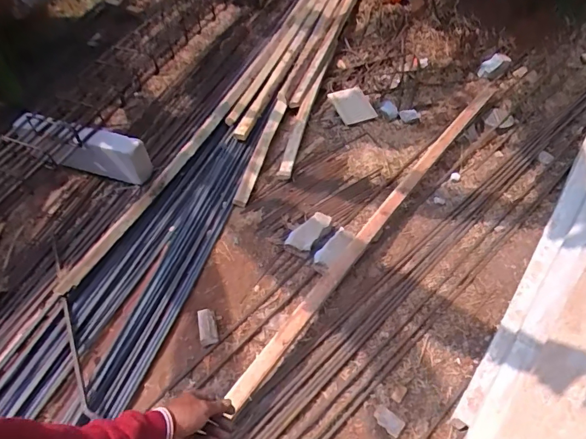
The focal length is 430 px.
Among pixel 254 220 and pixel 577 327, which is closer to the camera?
pixel 577 327

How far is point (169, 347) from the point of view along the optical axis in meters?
1.480

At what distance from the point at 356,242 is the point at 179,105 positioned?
3.629ft

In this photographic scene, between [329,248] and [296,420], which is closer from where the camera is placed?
[296,420]

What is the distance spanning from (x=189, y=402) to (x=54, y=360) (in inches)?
39.18

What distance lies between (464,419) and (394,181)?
1.011 meters

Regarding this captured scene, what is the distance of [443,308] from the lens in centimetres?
158.5

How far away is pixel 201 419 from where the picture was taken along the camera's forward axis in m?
0.620

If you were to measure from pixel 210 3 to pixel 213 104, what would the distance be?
532 millimetres

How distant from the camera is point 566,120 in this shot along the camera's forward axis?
214.2cm

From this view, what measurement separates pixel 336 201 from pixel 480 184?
664 mm

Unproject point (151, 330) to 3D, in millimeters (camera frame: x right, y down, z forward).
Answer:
(-492, 387, 1501)

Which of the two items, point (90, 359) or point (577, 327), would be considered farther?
point (90, 359)

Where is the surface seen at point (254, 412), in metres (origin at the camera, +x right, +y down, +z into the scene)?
(-0.122, 0.611, 1.359)

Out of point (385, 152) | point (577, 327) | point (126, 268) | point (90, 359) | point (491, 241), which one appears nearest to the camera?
point (577, 327)

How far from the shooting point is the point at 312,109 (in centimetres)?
217.5

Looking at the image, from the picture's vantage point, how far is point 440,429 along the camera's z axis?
53.12 inches

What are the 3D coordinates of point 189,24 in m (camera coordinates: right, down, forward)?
(-0.508, -0.957, 2.117)

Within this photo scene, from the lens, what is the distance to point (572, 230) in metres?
1.629

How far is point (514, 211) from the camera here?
185.1 centimetres

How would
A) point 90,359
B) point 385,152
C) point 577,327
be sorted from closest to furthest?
point 577,327
point 90,359
point 385,152

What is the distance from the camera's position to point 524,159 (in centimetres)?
205.2

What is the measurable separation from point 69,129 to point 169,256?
628 mm
